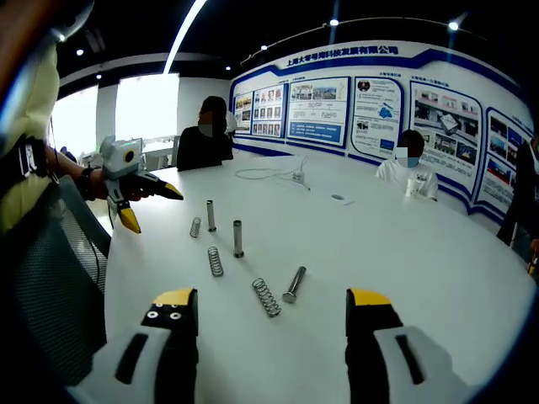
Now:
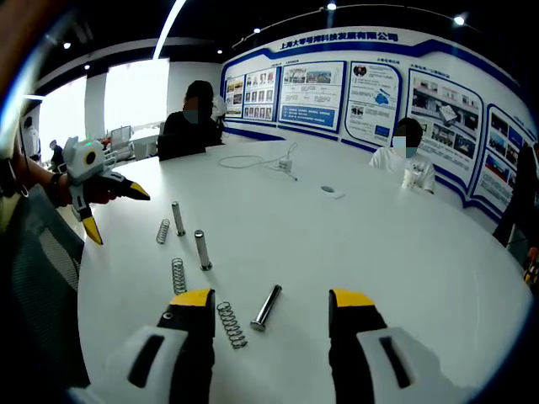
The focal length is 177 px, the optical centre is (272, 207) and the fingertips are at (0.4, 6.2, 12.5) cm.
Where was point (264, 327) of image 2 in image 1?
[295, 298]
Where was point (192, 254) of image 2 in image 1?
[224, 245]
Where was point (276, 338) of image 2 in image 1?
[305, 308]
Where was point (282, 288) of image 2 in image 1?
[306, 270]
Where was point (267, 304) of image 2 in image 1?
[296, 280]
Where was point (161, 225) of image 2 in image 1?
[193, 223]
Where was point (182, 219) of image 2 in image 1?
[214, 216]
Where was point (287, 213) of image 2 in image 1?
[304, 215]
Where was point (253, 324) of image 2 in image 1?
[285, 295]
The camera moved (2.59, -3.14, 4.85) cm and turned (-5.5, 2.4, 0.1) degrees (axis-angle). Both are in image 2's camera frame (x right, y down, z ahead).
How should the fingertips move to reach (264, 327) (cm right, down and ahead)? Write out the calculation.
Same point in image 1: (295, 298)
Lens distortion: too large to triangulate
Depth by eye ≈ 14.3 cm
Right of the camera ≈ -0.8 cm
Down from the camera ≈ 11.6 cm
Offset = (right, down, depth) - fingertips = (-0.8, 11.6, 14.3) - (0.4, 6.2, 12.5) = (-1.2, 5.4, 1.8) cm
Between the fingers? no
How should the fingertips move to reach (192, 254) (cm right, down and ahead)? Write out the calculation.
Same point in image 1: (224, 245)
Lens distortion: too large to triangulate
Depth by eye ≈ 23.0 cm
Right of the camera ≈ -11.5 cm
Down from the camera ≈ 6.7 cm
Offset = (right, down, depth) - fingertips = (-11.5, 6.7, 23.0) - (0.4, 6.2, 12.5) = (-11.9, 0.5, 10.5) cm
Between the fingers? no
